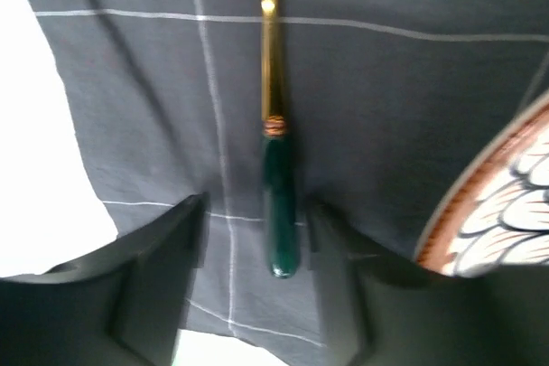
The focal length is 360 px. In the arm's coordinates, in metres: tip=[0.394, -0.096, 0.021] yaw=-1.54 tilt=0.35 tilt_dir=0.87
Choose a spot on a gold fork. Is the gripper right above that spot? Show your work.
Gold fork: at (280, 248)
Where the gripper would land: (257, 200)
Gap right in the picture: about 0.012 m
Gap up in the picture: about -0.020 m
Picture right, in the arm's axes = (cos(yaw), sin(yaw)) = (cos(-1.54), sin(-1.54)) = (0.031, -1.000)
Picture up, in the arm's axes = (-sin(yaw), cos(yaw)) = (1.000, 0.031)
Move = gap right * picture right + gap up * picture up = 0.012 * (0.031, -1.000) + (-0.020) * (1.000, 0.031) = (-0.020, -0.013) m
Target = tip + move = (0.394, -0.096) + (-0.020, -0.013) = (0.374, -0.109) m
Distance to move = sqrt((-0.020)^2 + (-0.013)^2) = 0.024 m
Lined up (within 0.02 m)? 0.024 >= 0.02, so no
